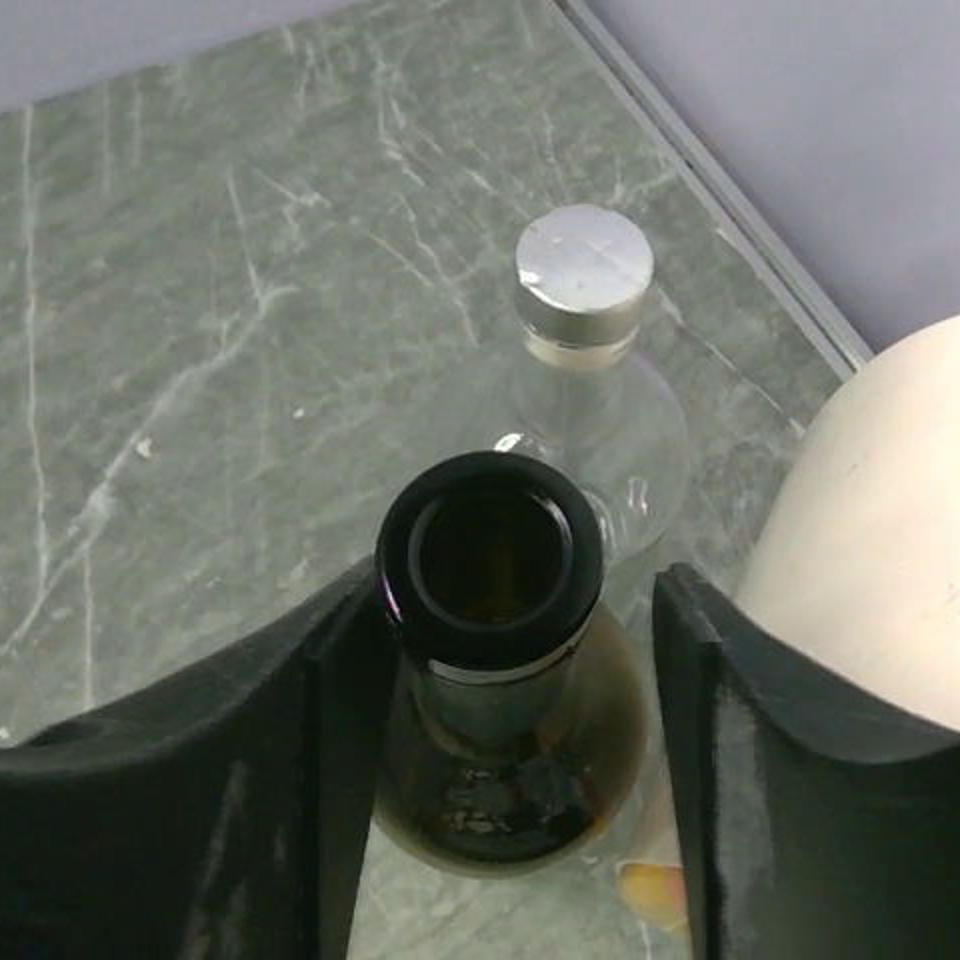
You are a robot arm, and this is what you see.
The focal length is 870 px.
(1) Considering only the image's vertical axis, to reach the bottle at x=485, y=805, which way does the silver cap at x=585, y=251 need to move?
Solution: down
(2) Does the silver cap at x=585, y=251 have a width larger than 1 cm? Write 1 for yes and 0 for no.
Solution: 1
